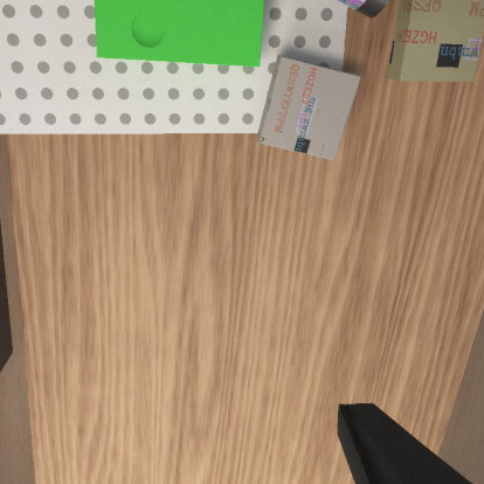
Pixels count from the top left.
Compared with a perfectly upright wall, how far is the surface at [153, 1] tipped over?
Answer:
90 degrees
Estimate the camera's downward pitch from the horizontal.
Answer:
66 degrees
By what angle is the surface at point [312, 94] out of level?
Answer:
0 degrees
